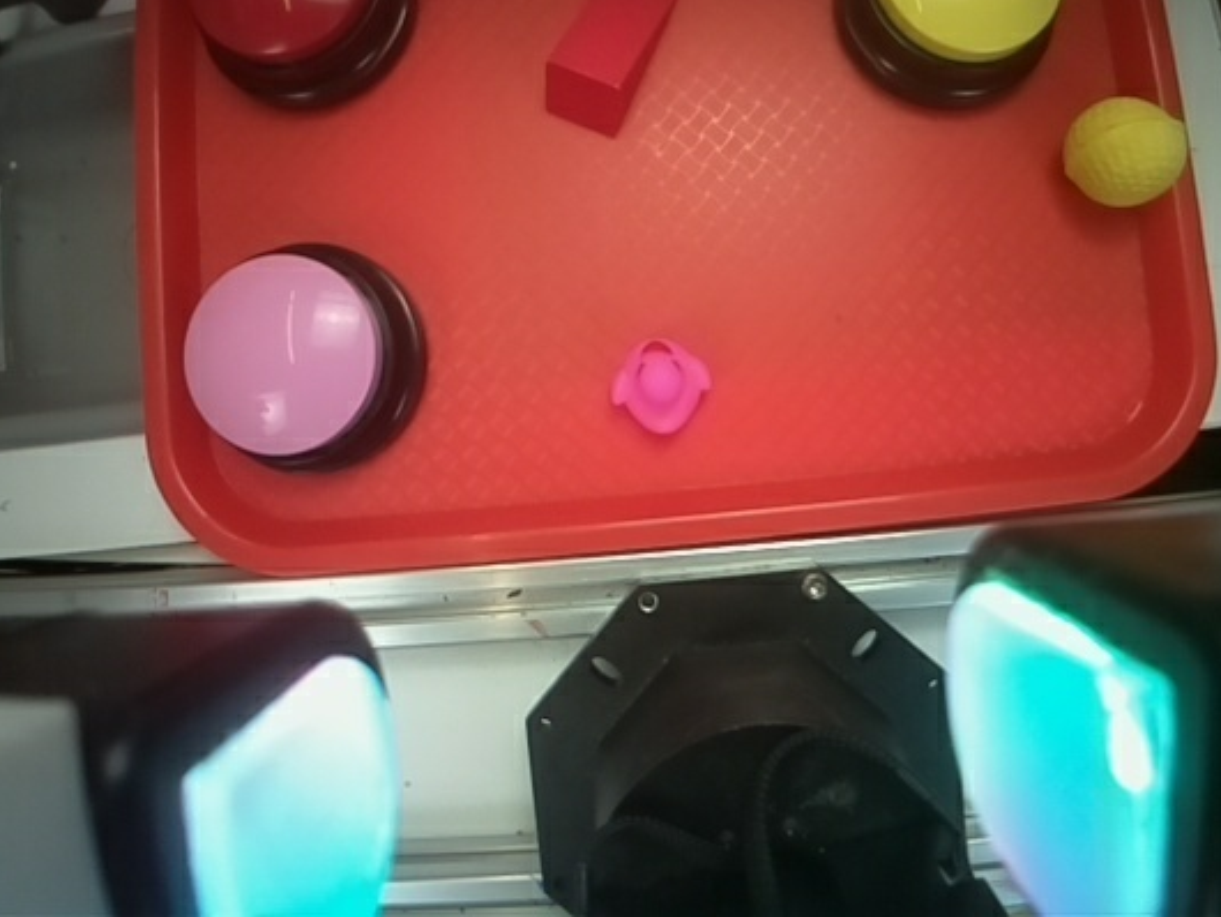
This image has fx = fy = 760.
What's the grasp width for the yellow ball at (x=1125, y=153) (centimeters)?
4.1 cm.
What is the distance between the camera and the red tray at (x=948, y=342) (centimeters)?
28.8 cm.
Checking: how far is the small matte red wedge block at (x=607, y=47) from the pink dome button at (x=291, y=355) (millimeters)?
154 mm.
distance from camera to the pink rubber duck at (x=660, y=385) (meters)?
0.266 m.
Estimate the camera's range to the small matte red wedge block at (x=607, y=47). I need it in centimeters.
27.0 cm.
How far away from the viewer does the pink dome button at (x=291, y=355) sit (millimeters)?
254 mm.
